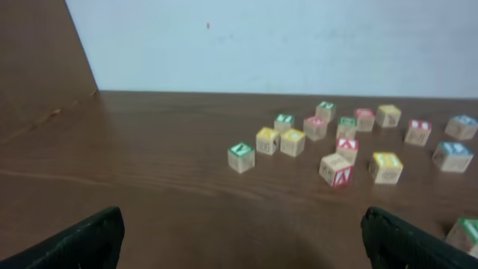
<question>Suppose the image were accidentally flipped top-to-bottom. On which side of centre would the block near (452, 157) then be, right or left?</question>
<answer>Right.</answer>
<question>Which side of the block near (452, 157) would I tap, left or right as seen in the image, to move it closer to the yellow cube near (267, 138)?</question>
<answer>Right.</answer>
